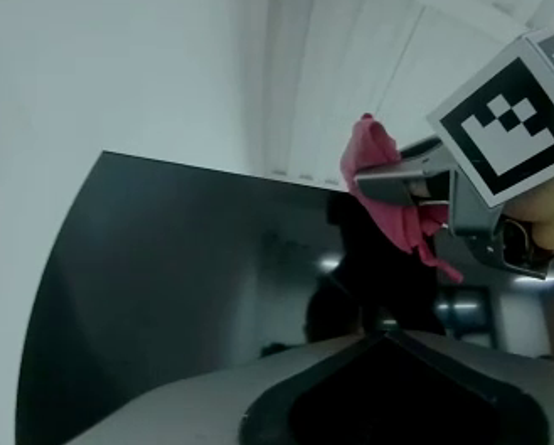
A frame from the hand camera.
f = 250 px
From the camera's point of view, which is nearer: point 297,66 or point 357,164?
Point 357,164.
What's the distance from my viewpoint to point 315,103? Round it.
148 cm.
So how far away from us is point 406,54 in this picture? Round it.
103 cm.
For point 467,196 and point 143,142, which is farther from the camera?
Point 143,142.
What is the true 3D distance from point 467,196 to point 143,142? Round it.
55 cm.
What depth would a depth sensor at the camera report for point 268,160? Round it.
207 cm.
